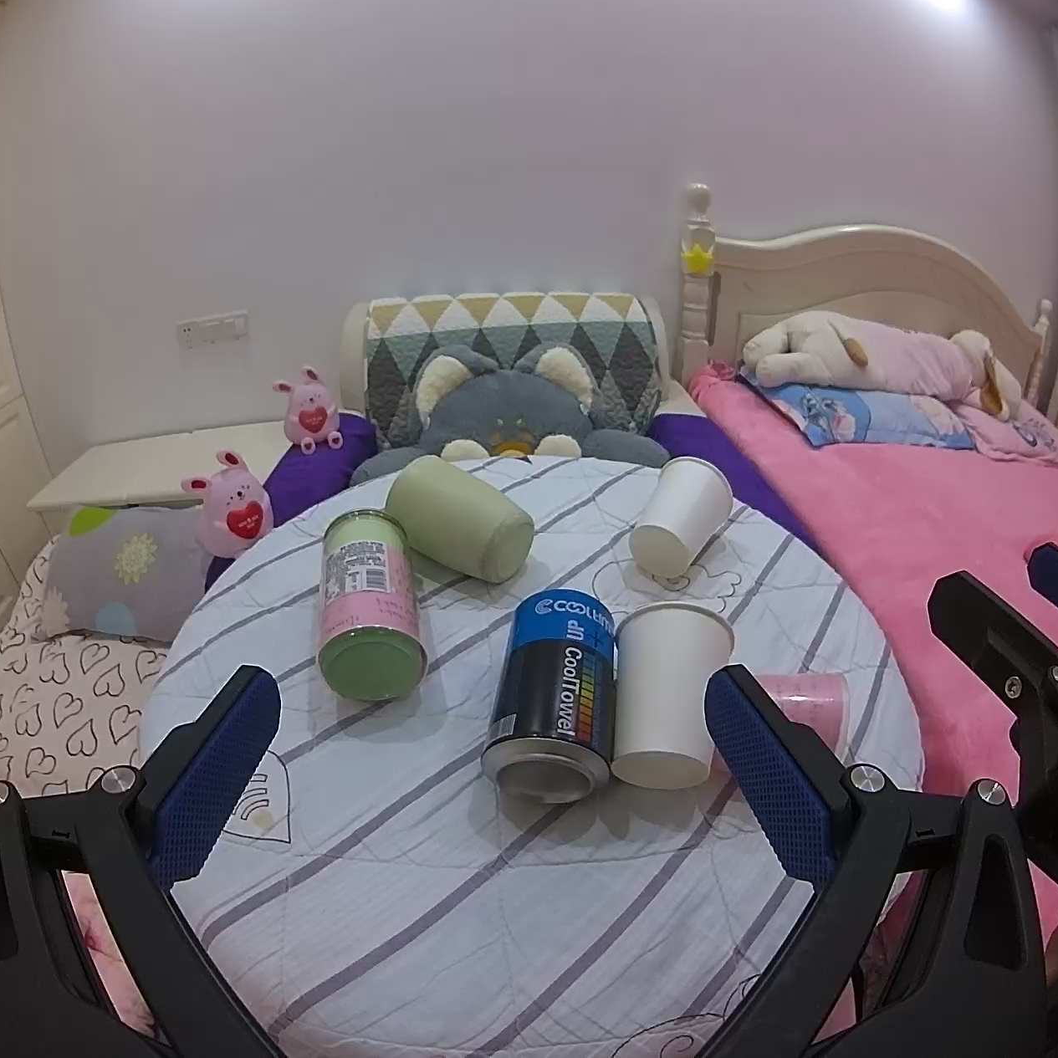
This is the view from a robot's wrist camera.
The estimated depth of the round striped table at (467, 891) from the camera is 20.1 centimetres.
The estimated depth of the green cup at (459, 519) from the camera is 38.5 centimetres.
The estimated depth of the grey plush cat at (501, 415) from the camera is 99.0 centimetres.
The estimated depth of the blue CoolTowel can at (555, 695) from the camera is 23.9 centimetres.
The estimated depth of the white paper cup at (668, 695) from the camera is 23.8 centimetres.
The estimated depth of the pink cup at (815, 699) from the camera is 21.5 centimetres.
